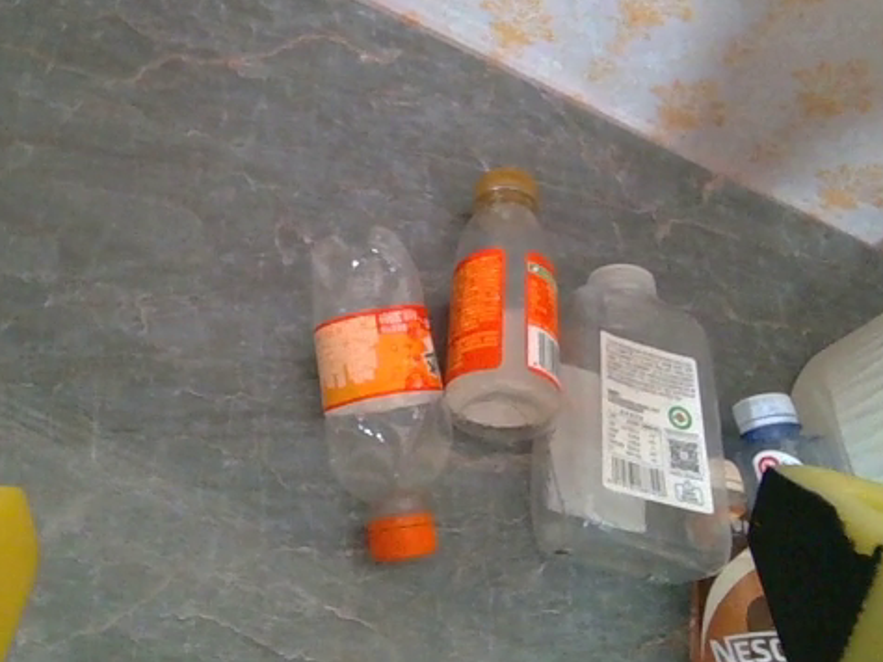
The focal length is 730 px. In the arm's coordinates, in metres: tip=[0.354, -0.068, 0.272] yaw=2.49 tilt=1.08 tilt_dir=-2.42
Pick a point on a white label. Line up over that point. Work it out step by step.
White label: at (636, 421)
Going straight down, the gripper lands at: (181, 657)
Error right in the picture ≈ 0.202 m
Error up in the picture ≈ 0.104 m
Picture right, in the arm's axes = (cos(yaw), sin(yaw)) = (cos(2.49), sin(2.49)) = (-0.795, 0.606)
Picture up, in the arm's axes = (-sin(yaw), cos(yaw)) = (-0.606, -0.795)
Move = error right × picture right + error up × picture up = 0.202 × (-0.795, 0.606) + 0.104 × (-0.606, -0.795) = (-0.224, 0.040) m
Target = tip + move = (0.354, -0.068) + (-0.224, 0.040) = (0.130, -0.028) m
Distance to move = √((-0.224)² + 0.040²) = 0.228 m
Lined up before the move (within 0.02 m)? 0.228 ≥ 0.02, so no
